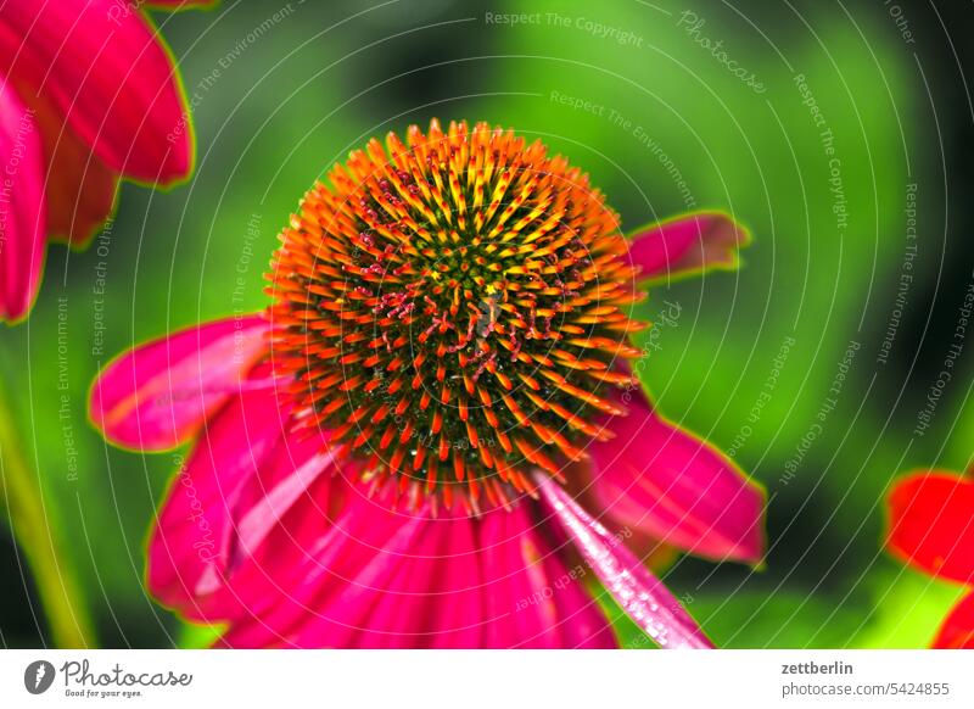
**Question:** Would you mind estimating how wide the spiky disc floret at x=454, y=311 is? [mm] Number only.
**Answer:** 34

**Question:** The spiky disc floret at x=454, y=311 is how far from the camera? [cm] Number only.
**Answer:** 10.2

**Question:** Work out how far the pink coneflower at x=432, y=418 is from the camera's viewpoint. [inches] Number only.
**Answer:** 4.1

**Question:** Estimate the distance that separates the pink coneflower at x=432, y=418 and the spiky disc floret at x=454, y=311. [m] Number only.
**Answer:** 0.010

